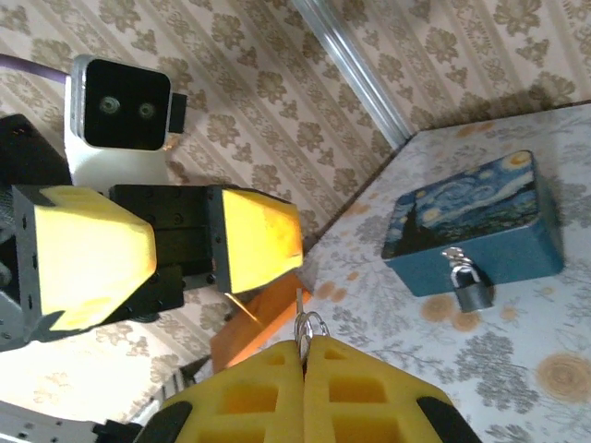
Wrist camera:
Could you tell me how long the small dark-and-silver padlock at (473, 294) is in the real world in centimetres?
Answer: close to 6.8 cm
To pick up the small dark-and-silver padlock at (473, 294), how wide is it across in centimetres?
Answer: Looks like 2.7 cm.
